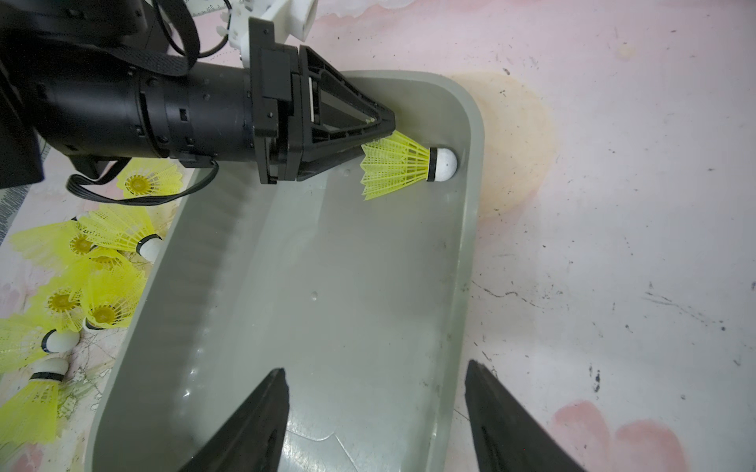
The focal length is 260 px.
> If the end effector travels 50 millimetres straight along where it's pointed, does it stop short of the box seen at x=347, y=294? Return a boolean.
true
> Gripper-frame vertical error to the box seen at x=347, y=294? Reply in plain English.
It's 62 millimetres down.
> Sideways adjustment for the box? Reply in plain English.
My estimate is 25 millimetres to the left.
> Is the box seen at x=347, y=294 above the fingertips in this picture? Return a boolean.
True.
